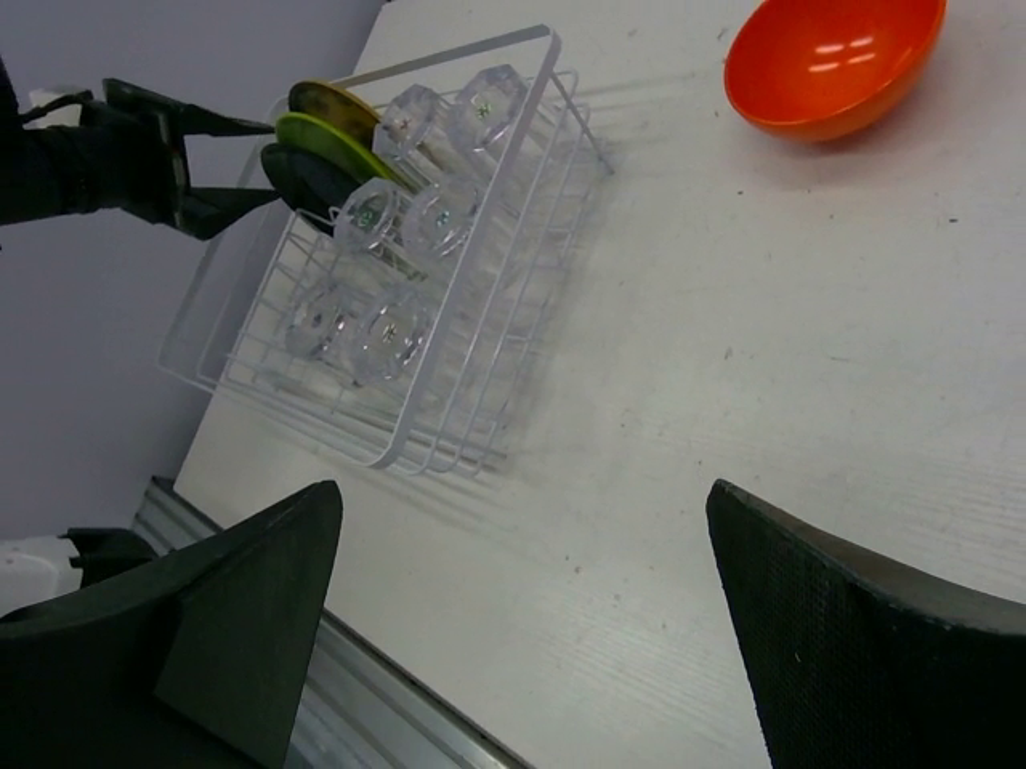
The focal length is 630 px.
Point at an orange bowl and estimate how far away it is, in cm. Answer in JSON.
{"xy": [818, 68], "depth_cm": 37.7}
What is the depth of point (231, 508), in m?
0.666
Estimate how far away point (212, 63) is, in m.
0.750
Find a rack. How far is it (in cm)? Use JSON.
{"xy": [446, 423], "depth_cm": 50.7}
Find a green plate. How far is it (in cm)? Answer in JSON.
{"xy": [297, 128], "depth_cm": 52.5}
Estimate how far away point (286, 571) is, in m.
0.116
